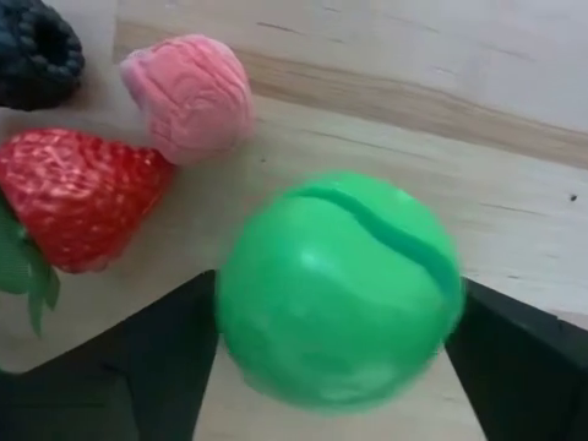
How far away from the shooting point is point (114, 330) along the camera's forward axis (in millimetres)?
71

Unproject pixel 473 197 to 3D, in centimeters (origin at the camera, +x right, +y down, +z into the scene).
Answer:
(5.3, -0.7, 11.6)

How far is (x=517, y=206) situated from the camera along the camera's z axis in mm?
118

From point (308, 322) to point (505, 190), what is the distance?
3.02 inches

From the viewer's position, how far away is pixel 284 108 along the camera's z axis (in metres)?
0.109

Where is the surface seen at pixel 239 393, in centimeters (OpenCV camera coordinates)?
(-1.8, 5.6, 13.0)

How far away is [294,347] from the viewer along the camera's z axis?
0.079 m

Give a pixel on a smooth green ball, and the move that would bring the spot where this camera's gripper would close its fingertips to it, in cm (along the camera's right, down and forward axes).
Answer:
[333, 288], offset (-0.5, -0.6, -3.1)

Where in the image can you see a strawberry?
(76, 196)

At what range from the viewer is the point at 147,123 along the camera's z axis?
88 millimetres

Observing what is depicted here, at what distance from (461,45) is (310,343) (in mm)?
88

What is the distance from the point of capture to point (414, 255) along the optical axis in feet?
0.277

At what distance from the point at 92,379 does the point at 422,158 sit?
3.74 inches

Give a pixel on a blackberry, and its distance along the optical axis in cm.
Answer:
[9,49], 8.0 cm

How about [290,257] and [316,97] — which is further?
[316,97]

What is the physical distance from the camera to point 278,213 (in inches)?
3.40

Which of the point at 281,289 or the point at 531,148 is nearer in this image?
the point at 281,289

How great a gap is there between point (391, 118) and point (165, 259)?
0.243 feet

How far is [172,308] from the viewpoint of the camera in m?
0.081

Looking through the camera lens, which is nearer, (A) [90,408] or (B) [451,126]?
(A) [90,408]
